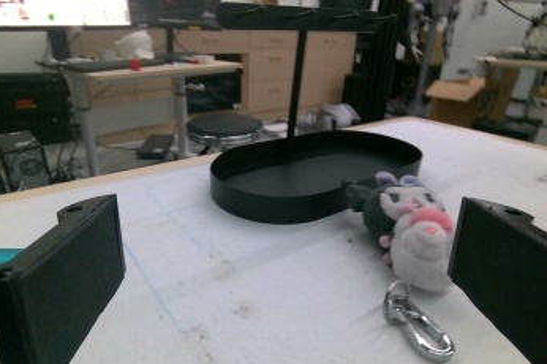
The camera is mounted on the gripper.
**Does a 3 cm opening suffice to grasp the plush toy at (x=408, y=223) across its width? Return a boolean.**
False

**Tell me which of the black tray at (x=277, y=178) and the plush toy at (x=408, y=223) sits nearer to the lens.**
The plush toy is nearer the lens.

